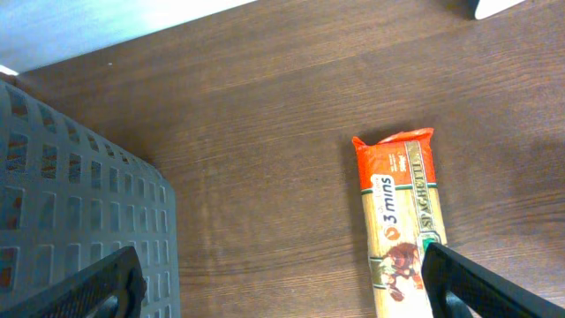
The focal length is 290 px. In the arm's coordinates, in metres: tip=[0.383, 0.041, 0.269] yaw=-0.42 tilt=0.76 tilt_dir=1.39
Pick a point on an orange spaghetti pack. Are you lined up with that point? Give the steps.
Orange spaghetti pack: at (397, 175)
Going straight down, the gripper lands at: (330, 246)
Error right in the image ≈ 0.080 m
Error up in the image ≈ 0.078 m
Image right, in the arm's axes = (cos(yaw), sin(yaw)) = (cos(-0.42), sin(-0.42)) = (0.913, -0.408)
Image up, in the arm's axes = (-sin(yaw), cos(yaw)) = (0.408, 0.913)
Move = error right × image right + error up × image up = 0.080 × (0.913, -0.408) + 0.078 × (0.408, 0.913) = (0.105, 0.039) m
Target = tip + move = (0.383, 0.041) + (0.105, 0.039) = (0.488, 0.080) m
Length of the move = √(0.105² + 0.039²) = 0.112 m
Lined up (within 0.02 m)? 0.112 ≥ 0.02, so no
